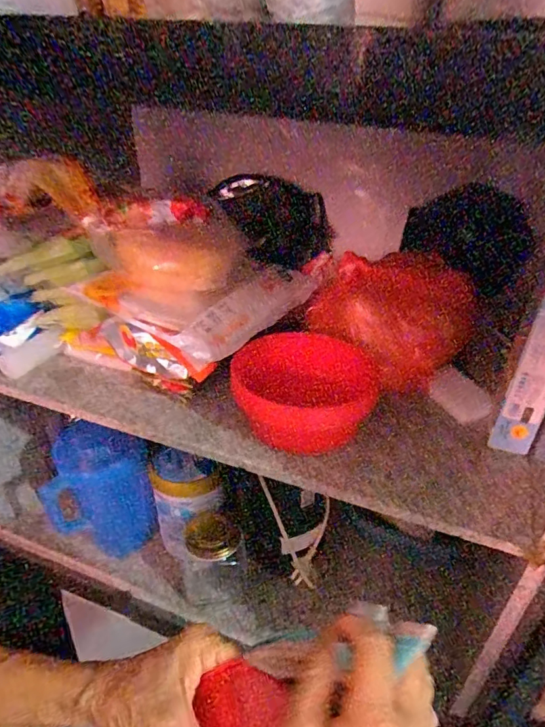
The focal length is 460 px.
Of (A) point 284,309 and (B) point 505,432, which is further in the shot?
(A) point 284,309

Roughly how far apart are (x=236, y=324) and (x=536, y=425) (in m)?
0.380

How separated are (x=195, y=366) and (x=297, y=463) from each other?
178 millimetres

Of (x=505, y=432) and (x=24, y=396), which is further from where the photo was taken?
(x=24, y=396)

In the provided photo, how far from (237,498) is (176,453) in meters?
0.126

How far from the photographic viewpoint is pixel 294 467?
51.6 cm

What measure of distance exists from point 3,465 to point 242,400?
55.4 centimetres

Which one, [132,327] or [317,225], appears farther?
[317,225]

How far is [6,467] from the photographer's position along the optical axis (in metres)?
0.866

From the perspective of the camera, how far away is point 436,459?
1.705 feet

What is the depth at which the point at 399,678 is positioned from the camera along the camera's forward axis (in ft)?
0.762

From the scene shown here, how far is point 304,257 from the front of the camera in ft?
2.591

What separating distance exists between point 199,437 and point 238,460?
5.7 cm

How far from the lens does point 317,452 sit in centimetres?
53.1

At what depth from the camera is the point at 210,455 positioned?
0.547m

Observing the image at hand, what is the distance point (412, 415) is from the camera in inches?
22.45

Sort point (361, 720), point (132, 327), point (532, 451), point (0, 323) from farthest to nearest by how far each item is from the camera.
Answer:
point (0, 323) > point (132, 327) > point (532, 451) > point (361, 720)

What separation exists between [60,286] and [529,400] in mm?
628

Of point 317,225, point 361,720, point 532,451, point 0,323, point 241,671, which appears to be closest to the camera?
point 361,720

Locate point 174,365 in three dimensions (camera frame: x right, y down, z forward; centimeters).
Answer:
(-12.5, 0.4, 61.1)

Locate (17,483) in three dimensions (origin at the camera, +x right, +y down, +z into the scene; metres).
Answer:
(-0.469, 0.225, 0.882)

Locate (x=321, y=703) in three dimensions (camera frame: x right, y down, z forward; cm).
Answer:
(2.6, 17.7, 23.0)

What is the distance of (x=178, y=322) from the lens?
1.909 feet
